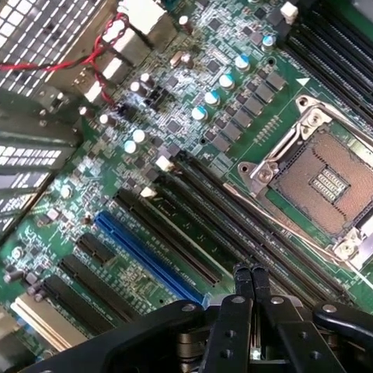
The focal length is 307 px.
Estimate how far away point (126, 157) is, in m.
0.208
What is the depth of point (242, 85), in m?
0.198
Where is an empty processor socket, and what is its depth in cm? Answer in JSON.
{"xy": [333, 183], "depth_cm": 19.7}
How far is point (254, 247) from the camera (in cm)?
20.4
